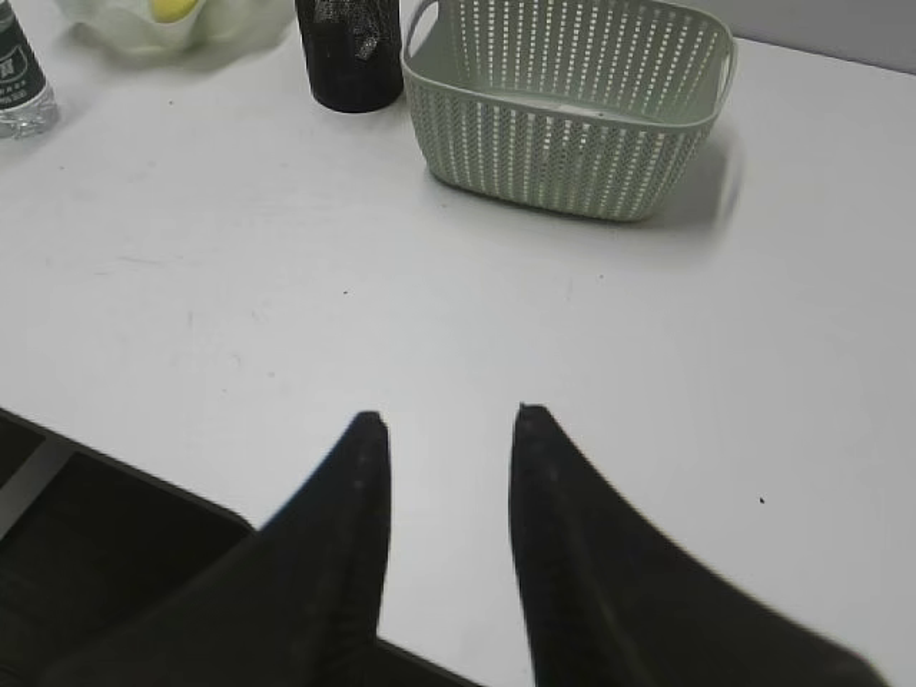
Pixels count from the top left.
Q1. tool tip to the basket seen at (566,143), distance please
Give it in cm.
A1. Around 33.9 cm to the basket seen at (566,143).

